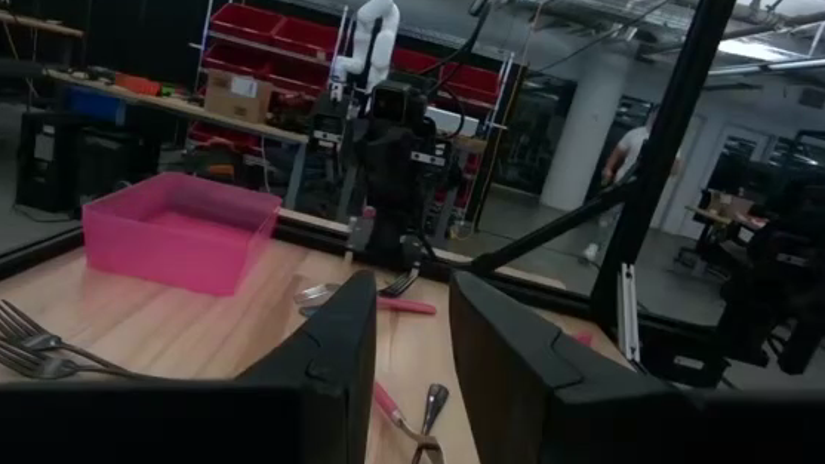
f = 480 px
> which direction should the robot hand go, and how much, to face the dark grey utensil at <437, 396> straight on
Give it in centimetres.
4.4 cm to the right and 26.3 cm down to line up with the dark grey utensil at <437, 396>.
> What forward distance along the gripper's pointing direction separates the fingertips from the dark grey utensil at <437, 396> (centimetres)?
Still 27.4 cm.
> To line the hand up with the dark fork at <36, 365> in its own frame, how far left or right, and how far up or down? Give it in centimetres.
The sideways and vertical offset from the gripper's axis to the dark fork at <36, 365> is 27.3 cm to the left and 17.6 cm down.
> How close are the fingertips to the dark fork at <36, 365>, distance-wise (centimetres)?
Around 38.3 cm to the dark fork at <36, 365>.
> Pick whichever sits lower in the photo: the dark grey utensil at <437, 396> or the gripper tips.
The dark grey utensil at <437, 396> is lower in the photo.
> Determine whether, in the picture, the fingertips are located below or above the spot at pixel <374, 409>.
The fingertips appear above the spot at pixel <374, 409> in the picture.
